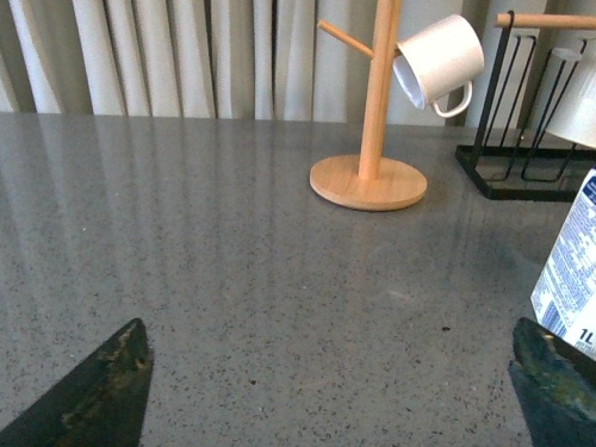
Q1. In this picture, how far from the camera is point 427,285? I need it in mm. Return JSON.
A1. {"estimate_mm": 380}

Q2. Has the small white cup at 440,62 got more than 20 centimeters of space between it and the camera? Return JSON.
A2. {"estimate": true}

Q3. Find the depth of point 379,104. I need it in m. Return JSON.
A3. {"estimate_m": 0.48}

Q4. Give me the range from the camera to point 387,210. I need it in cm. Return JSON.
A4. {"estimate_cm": 49}

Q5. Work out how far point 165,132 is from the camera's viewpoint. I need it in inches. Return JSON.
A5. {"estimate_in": 26}

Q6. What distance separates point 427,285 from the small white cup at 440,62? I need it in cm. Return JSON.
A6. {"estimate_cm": 21}

